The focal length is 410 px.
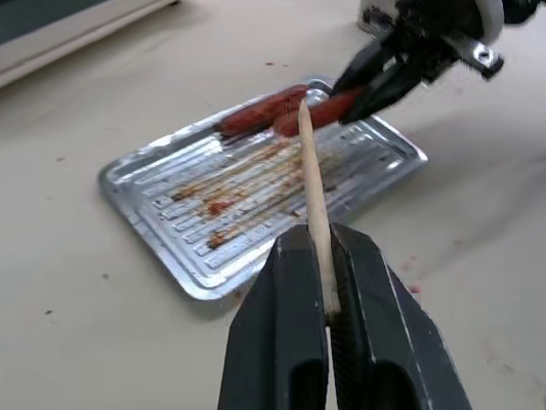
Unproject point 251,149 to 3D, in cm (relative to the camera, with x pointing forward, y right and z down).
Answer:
(32.5, -1.7, -4.4)

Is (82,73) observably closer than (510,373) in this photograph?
No

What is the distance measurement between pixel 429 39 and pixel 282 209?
0.514ft

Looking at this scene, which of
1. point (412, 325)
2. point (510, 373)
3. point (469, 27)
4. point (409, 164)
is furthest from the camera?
point (409, 164)

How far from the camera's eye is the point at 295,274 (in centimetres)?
7.3

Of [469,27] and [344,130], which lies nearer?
[469,27]

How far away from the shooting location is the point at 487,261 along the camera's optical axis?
27.0cm

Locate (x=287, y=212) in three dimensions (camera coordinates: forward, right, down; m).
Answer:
(0.281, 0.010, 0.006)

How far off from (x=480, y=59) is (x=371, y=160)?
104 millimetres

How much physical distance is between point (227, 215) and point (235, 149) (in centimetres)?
6.9

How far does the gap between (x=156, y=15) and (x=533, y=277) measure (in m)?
0.459

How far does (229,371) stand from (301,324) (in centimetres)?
1.3

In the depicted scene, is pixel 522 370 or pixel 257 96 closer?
pixel 522 370

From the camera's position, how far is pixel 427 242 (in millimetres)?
278

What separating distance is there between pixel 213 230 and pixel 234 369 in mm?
208

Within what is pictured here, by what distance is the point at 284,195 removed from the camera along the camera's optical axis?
293 mm

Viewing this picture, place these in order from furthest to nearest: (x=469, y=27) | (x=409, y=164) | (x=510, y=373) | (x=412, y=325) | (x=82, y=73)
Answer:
(x=82, y=73) → (x=409, y=164) → (x=469, y=27) → (x=510, y=373) → (x=412, y=325)

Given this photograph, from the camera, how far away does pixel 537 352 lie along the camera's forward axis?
23.1 cm

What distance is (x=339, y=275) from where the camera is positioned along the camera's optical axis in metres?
0.079

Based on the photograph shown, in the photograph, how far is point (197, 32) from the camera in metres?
0.456

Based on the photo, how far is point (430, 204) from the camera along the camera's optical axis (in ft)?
0.989

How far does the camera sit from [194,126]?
326 millimetres

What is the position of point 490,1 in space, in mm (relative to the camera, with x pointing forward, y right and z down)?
(252, 138, -130)
